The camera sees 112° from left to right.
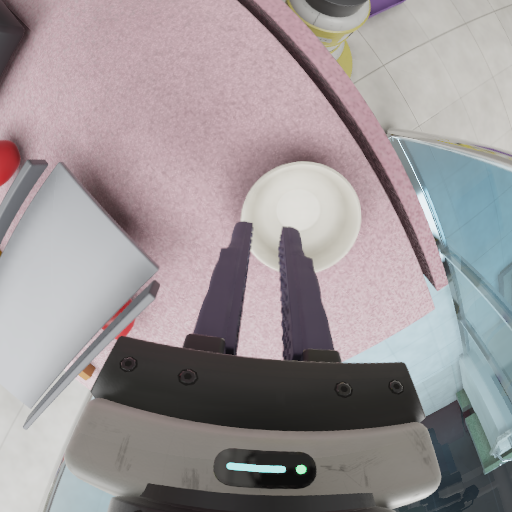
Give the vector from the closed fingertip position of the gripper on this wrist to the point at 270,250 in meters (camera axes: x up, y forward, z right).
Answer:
(-0.008, 0.070, 0.007)

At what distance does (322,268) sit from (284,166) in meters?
0.096

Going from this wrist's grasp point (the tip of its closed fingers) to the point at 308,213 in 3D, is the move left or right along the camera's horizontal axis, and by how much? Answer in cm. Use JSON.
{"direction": "right", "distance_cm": 4.2}

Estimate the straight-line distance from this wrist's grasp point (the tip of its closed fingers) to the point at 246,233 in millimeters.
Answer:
23

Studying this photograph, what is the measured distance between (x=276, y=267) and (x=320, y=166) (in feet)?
0.310

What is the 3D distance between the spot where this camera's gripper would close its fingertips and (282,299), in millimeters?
60

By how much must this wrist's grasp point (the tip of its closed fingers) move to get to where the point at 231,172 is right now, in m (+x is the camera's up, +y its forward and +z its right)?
(0.063, 0.060, -0.029)

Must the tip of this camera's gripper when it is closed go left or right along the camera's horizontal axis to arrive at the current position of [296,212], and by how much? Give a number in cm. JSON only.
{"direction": "right", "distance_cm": 3.1}

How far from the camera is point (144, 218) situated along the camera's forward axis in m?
0.252

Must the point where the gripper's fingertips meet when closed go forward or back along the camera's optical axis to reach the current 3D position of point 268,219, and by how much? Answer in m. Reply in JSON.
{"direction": "forward", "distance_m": 0.070}

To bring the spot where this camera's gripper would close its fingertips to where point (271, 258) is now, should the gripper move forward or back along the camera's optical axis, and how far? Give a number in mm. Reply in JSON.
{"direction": "forward", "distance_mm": 65}

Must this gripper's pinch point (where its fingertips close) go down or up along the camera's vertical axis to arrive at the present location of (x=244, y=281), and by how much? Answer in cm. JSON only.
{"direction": "down", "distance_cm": 2.4}

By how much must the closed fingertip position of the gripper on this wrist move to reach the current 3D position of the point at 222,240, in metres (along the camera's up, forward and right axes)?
(0.003, 0.094, -0.040)

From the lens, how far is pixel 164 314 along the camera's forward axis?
0.315 metres

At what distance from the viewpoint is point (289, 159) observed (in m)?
0.220

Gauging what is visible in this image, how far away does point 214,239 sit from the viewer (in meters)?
0.261

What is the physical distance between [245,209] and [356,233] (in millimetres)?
95

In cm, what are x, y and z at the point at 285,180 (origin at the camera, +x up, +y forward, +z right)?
(6.5, 21.8, 2.5)

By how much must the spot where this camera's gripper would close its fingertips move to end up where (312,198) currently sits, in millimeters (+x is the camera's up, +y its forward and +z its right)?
(39, 62, 45)

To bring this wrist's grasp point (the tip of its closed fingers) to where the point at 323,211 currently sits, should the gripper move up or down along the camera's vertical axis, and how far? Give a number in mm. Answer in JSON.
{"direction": "up", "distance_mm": 28}
